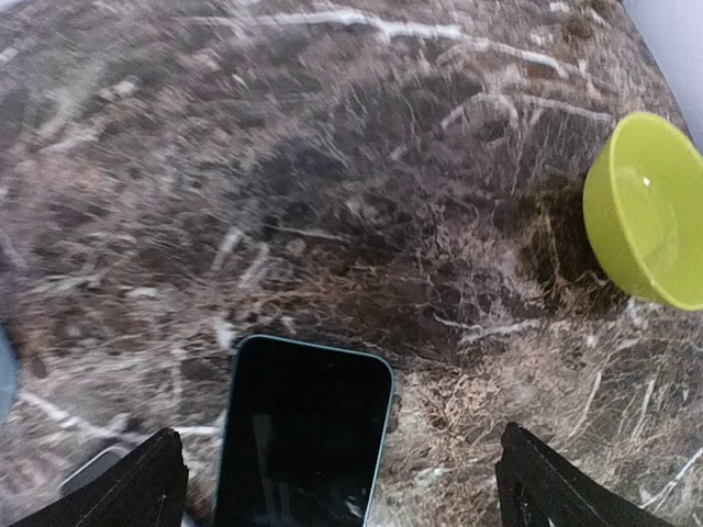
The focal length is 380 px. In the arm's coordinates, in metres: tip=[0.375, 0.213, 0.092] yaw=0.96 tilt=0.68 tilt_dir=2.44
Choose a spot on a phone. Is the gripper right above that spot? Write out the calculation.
Phone: pixel (309, 412)
Spot straight below the gripper: (333, 413)
Gap right in the picture ~ -0.011 m
Gap up in the picture ~ 0.001 m
Picture right, in the arm's axes = (cos(yaw), sin(yaw)) = (cos(0.96), sin(0.96)) = (0.574, 0.819)
Picture up, in the arm's axes = (-sin(yaw), cos(yaw)) = (-0.819, 0.574)
Move = gap right * picture right + gap up * picture up = -0.011 * (0.574, 0.819) + 0.001 * (-0.819, 0.574) = (-0.007, -0.008) m
New position = tip + move = (0.375, 0.213) + (-0.007, -0.008) = (0.368, 0.205) m
Length of the move = sqrt((-0.007)**2 + (-0.008)**2) = 0.011 m
Lined up (within 0.02 m)? 0.011 < 0.02, so yes
